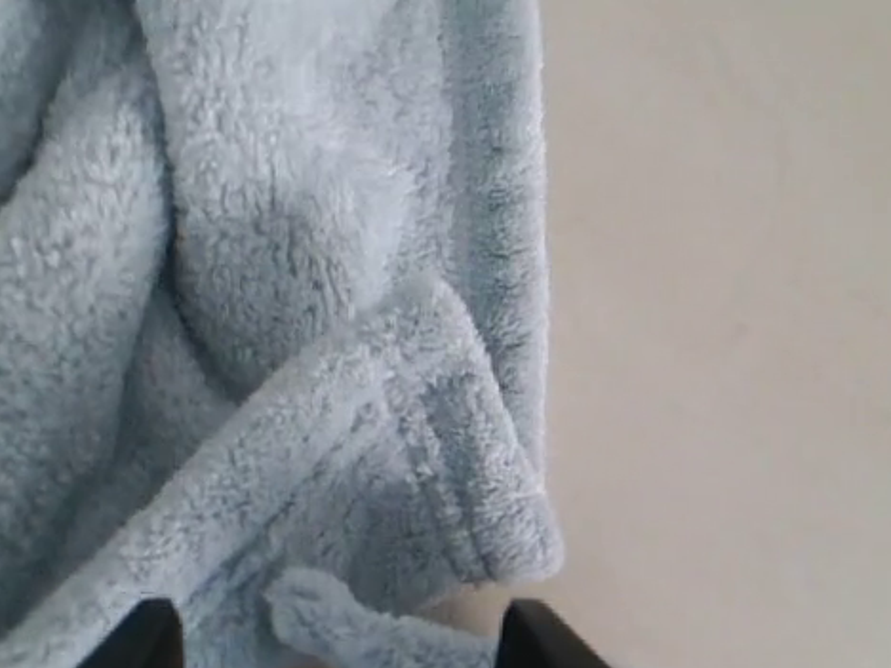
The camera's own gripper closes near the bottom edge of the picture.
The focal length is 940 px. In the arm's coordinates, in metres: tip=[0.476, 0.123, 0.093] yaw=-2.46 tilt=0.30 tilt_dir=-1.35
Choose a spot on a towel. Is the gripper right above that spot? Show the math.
Towel: pixel (149, 295)
Spot straight below the gripper: (298, 553)
Offset right in the picture ~ -0.029 m
Offset up in the picture ~ 0.049 m
Picture right, in the arm's axes = (cos(yaw), sin(yaw)) = (cos(-2.46), sin(-2.46)) = (-0.777, -0.630)
Picture up, in the arm's axes = (-sin(yaw), cos(yaw)) = (0.630, -0.777)
Move = offset right * picture right + offset up * picture up = -0.029 * (-0.777, -0.630) + 0.049 * (0.630, -0.777) = (0.053, -0.020) m
New position = tip + move = (0.476, 0.123) + (0.053, -0.020) = (0.529, 0.103) m
Distance to move = sqrt(0.053**2 + (-0.020)**2) = 0.057 m
Lined up (within 0.02 m)? 0.057 >= 0.02, so no
